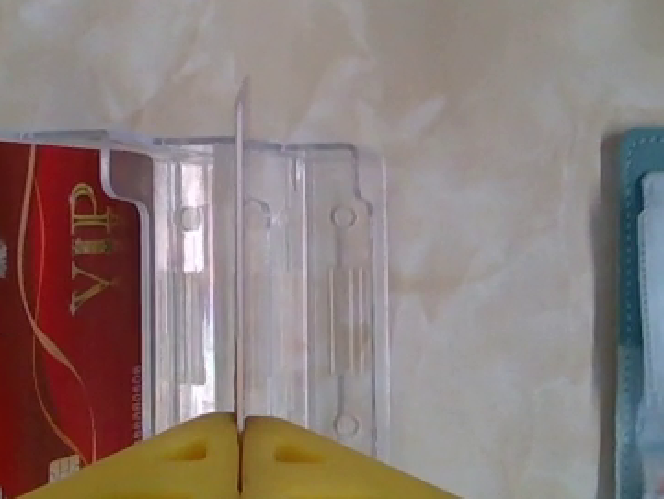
Q1. What's the camera's distance to pixel <648, 96>? Answer in cm. Leave out the unit.
A1. 20.7

Q2. Camera-to-pixel <379, 439> range? Answer in cm. Leave out the unit.
A2. 22.1

Q3. Determine whether pixel <265, 153> is positioned at a distance of less than 10 cm from the camera.
A3. no

